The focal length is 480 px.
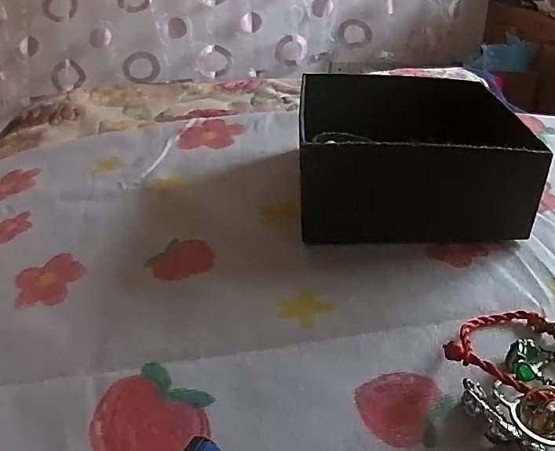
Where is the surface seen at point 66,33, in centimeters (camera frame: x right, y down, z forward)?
(-93.5, -82.5, 180.5)

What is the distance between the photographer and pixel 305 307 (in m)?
0.21

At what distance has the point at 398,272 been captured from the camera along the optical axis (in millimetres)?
228

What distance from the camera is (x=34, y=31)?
1.76 meters

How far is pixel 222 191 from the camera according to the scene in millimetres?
303

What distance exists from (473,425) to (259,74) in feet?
6.80

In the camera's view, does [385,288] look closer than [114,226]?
Yes

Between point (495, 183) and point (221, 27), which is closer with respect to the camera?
point (495, 183)

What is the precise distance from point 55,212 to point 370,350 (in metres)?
0.23

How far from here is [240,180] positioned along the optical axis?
12.40 inches

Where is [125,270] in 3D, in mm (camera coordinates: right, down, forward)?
(-80, 21, 242)

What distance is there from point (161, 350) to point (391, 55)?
213.1 centimetres

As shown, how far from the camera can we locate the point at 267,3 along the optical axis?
1.91 meters

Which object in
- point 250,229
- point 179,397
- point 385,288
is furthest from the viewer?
point 250,229

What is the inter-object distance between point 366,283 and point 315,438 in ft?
0.29

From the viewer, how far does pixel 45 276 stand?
244mm

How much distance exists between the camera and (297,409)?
6.51 inches

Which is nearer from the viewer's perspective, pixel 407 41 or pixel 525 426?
pixel 525 426

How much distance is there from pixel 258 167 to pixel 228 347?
0.16 metres

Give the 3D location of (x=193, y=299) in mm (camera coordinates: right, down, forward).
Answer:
(-39, 33, 220)

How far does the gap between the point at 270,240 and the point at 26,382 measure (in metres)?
0.14

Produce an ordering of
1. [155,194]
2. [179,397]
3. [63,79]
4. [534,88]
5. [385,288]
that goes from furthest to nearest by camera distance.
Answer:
1. [63,79]
2. [534,88]
3. [155,194]
4. [385,288]
5. [179,397]

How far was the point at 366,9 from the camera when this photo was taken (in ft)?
6.45
